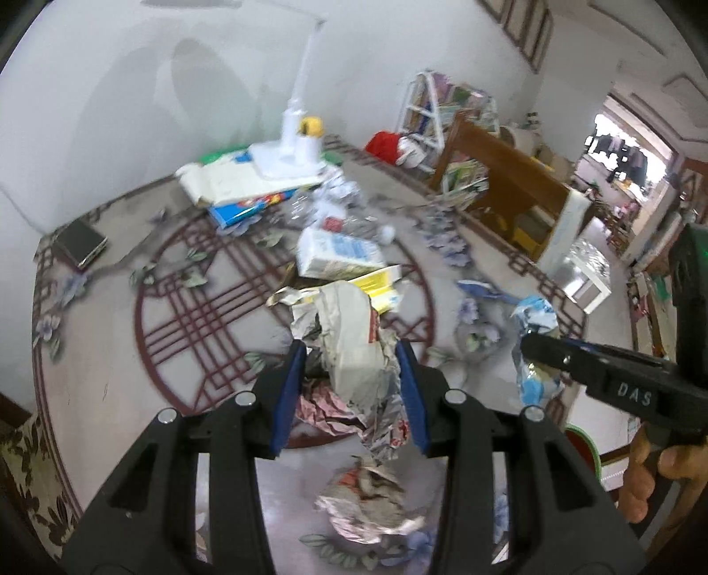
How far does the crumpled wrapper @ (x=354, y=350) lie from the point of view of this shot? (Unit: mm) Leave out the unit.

102

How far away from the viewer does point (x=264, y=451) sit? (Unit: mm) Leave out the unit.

63

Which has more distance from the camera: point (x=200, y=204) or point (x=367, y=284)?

point (x=200, y=204)

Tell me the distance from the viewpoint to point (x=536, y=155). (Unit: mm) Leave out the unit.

2305

